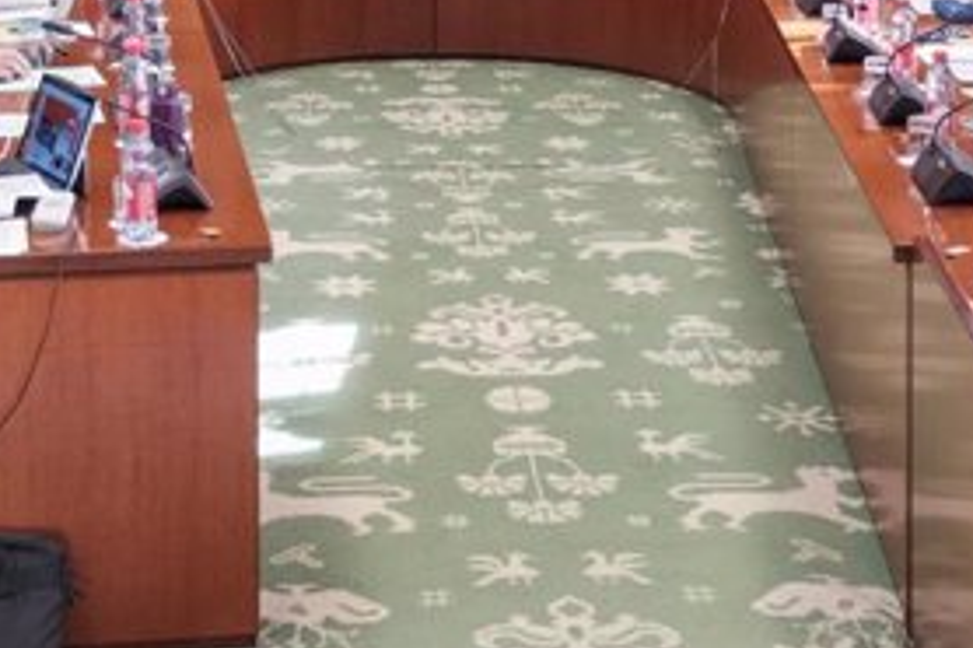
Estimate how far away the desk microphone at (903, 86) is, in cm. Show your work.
Opposite edges: (924, 30), (900, 129)
True span parallel to the image plane ≈ 20.7 cm
Span in pixels = sqrt((924 - 900)^2 + (129 - 30)^2) = 102 px
Focal length ≈ 2490 px
Distance = focal length * true span / span in pixels = 2490 * 20.7 / 102 = 505.3 cm
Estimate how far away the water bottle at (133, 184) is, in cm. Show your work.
Opposite edges: (125, 120), (139, 249)
True span parallel to the image plane ≈ 20.8 cm
Span in pixels = sqrt((139 - 125)^2 + (249 - 120)^2) = 130 px
Distance = focal length * true span / span in pixels = 2490 * 20.8 / 130 = 398.4 cm
